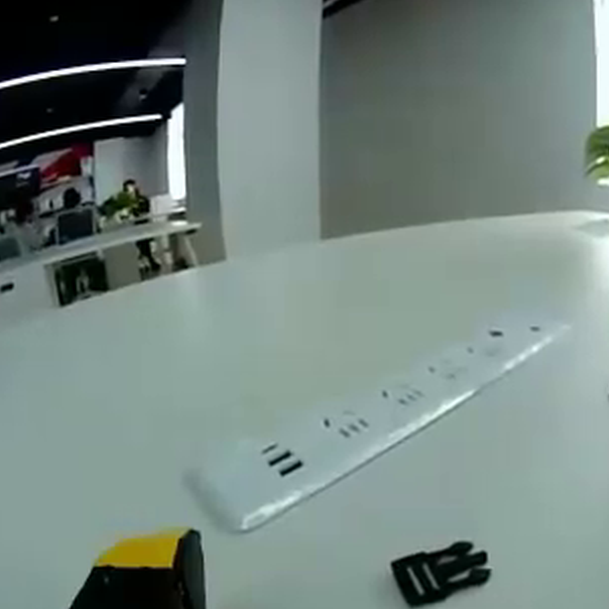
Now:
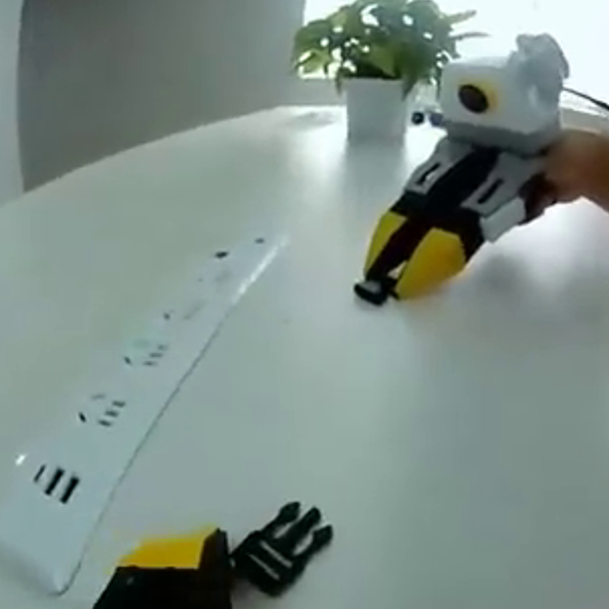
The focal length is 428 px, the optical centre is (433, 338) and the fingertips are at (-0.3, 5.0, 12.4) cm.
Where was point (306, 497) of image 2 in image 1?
[481, 542]
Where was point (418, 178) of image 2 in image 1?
out of view
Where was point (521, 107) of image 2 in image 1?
out of view
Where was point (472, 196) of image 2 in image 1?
out of view
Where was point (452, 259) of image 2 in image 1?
out of view
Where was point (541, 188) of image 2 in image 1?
out of view
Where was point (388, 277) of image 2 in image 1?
out of view
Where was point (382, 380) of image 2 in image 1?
out of view
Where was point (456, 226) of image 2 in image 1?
out of view
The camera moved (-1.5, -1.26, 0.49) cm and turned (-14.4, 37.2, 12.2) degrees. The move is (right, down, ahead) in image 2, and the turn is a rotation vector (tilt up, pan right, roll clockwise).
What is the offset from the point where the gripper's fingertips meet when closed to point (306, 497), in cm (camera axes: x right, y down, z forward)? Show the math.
Same point in image 1: (481, 542)
Lens distortion: too large to triangulate
Depth by eye: about 14.1 cm
Right of the camera: about -4.5 cm
Down from the camera: about 5.7 cm
From the fingertips = (right, down, depth) - fingertips = (-4.5, 5.7, 14.1) - (-0.3, 5.0, 12.4) = (-4.2, 0.7, 1.7) cm
Would the fingertips close on that exact spot? no
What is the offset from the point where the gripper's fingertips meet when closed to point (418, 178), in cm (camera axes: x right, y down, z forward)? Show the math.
Same point in image 1: out of view, so can't triangulate
Depth by eye: about 28.4 cm
Right of the camera: about -1.0 cm
Down from the camera: about -11.2 cm
From the fingertips = (right, down, depth) - fingertips = (-1.0, -11.2, 28.4) - (-0.3, 5.0, 12.4) = (-0.7, -16.2, 16.0) cm
Would the fingertips close on that exact spot? no
